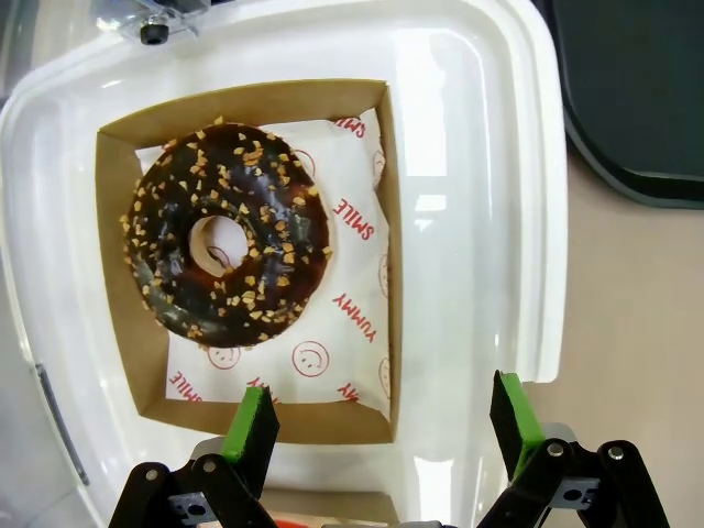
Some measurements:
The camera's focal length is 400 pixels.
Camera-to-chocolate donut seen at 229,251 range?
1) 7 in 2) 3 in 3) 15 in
1
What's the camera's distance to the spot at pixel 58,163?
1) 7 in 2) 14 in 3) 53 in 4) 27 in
1
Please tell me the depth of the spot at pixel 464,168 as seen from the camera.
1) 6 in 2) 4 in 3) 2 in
1
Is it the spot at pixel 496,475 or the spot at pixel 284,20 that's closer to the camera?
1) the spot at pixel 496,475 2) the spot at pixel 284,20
2
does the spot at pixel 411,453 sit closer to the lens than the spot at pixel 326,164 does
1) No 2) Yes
1
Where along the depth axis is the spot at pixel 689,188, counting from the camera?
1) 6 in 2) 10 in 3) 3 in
1
